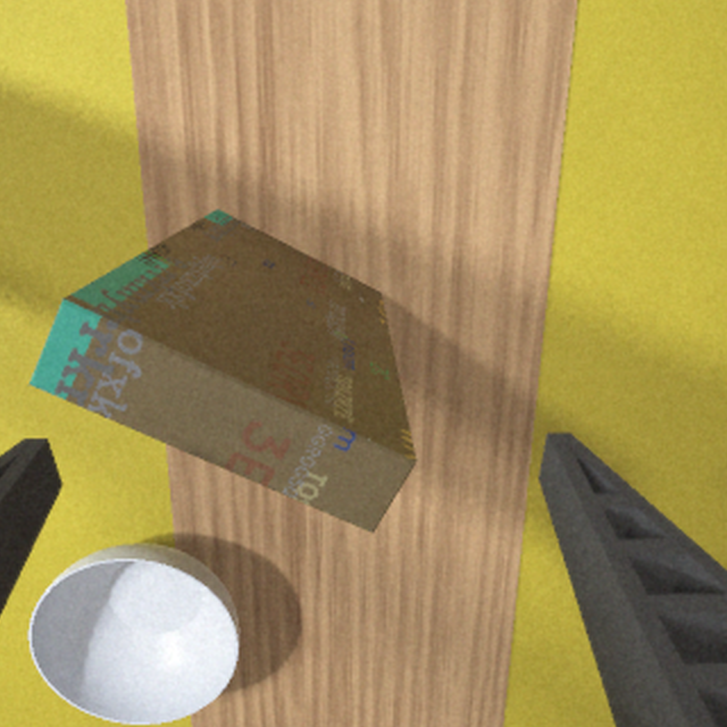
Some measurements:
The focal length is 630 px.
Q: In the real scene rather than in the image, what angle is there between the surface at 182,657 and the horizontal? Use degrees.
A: 42
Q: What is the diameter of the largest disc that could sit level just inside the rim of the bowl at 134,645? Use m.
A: 0.107
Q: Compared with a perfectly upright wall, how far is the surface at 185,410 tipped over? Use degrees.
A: 90
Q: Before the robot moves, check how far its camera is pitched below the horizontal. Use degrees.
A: 70
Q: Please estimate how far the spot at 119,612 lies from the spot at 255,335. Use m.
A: 0.281
